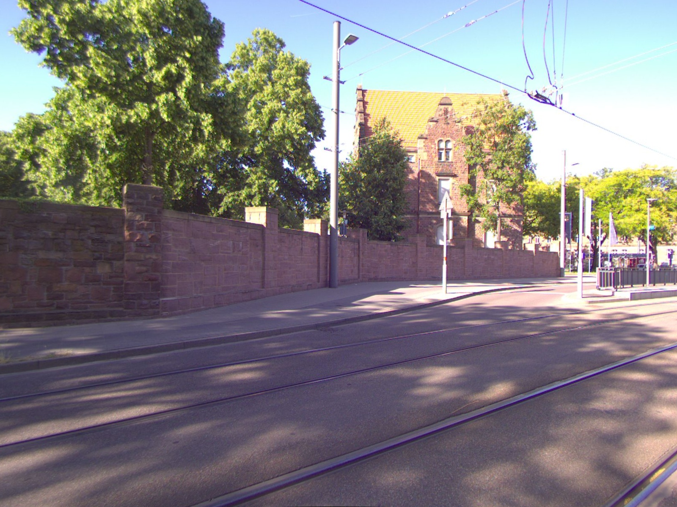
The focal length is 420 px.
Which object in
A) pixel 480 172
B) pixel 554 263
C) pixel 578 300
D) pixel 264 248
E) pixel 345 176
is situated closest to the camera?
pixel 264 248

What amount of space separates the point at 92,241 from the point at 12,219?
4.38 ft

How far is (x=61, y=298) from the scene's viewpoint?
819 centimetres

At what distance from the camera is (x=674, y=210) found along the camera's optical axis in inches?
1797

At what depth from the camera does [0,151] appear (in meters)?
58.4

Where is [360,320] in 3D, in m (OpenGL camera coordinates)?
(0.53, -1.52, -9.84)

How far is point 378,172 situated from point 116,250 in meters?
19.5

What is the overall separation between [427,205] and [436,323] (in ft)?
115

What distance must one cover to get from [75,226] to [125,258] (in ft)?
3.56

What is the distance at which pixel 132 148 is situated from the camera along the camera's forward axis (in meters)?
17.7

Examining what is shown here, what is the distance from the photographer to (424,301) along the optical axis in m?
13.5

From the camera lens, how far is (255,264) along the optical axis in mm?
12633

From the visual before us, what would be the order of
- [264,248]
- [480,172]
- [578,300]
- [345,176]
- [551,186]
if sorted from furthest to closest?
1. [551,186]
2. [480,172]
3. [345,176]
4. [578,300]
5. [264,248]

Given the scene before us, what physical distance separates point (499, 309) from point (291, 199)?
2519 cm

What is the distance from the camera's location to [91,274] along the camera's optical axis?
844 centimetres

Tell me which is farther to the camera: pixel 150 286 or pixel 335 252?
pixel 335 252

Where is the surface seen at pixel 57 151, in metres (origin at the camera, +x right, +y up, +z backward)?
(-9.78, 3.43, -14.50)

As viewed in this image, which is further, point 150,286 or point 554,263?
point 554,263

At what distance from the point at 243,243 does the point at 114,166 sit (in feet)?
38.1

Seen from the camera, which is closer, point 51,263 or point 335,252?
point 51,263

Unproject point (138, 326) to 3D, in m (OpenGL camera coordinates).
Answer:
(-3.76, -1.32, -7.84)

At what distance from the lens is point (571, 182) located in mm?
56829

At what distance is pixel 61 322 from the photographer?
8.08 metres
